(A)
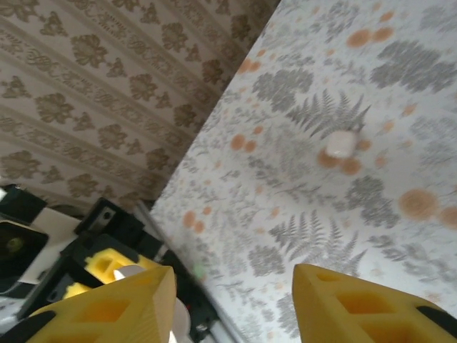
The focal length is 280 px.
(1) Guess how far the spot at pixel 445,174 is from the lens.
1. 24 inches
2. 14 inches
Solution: 2
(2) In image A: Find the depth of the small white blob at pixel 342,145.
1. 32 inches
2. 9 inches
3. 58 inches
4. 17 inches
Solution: 4
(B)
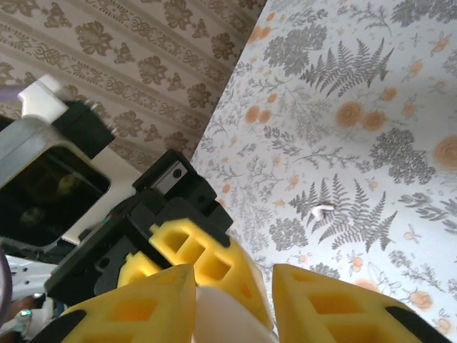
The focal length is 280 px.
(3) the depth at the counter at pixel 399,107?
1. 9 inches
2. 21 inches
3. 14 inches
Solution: 3
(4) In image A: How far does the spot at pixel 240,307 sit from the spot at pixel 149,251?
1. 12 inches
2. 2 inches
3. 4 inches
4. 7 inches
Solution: 1
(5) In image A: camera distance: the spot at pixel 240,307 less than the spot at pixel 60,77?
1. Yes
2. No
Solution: 1
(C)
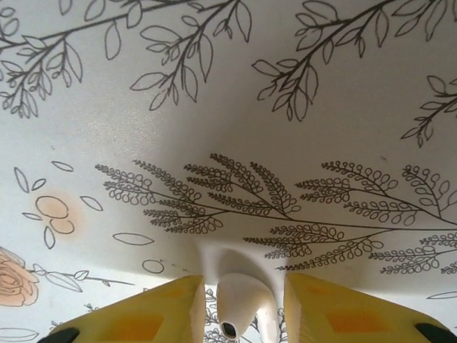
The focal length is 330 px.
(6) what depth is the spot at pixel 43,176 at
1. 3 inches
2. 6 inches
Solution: 1
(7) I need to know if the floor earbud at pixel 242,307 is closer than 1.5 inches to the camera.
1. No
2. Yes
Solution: 1
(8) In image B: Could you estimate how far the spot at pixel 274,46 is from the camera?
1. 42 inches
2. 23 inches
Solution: 2
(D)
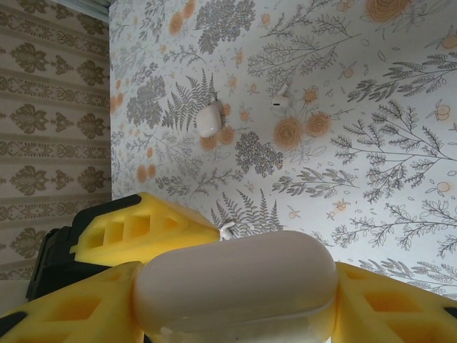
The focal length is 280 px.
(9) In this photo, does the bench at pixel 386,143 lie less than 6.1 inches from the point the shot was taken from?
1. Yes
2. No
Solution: 2
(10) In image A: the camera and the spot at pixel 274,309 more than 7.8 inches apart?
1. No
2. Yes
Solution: 2
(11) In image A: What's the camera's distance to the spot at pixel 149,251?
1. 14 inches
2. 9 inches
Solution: 2
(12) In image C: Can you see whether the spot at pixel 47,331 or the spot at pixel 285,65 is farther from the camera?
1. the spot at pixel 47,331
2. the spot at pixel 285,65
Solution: 1
